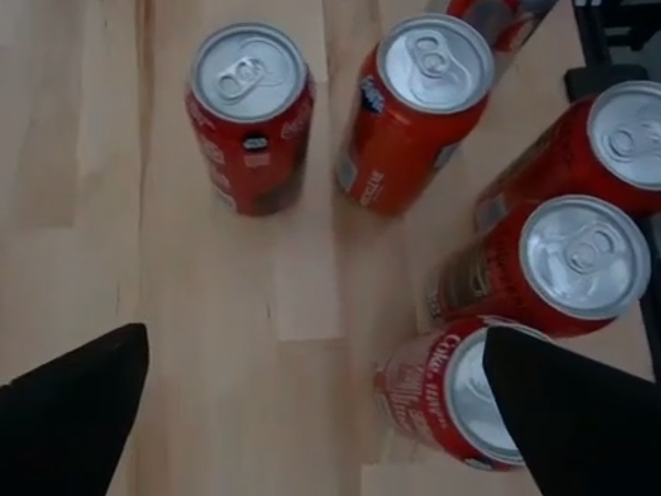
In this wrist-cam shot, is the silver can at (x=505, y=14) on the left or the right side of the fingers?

My answer: right.

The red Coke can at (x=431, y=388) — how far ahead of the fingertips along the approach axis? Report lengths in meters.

0.075 m forward.

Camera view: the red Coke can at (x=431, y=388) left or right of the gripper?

Right for the red Coke can at (x=431, y=388).

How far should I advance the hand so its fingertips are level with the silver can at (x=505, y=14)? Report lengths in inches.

I'd say 7.5 in.

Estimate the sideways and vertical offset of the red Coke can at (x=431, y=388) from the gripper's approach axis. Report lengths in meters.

You'd move 0.054 m right and 0.061 m down.

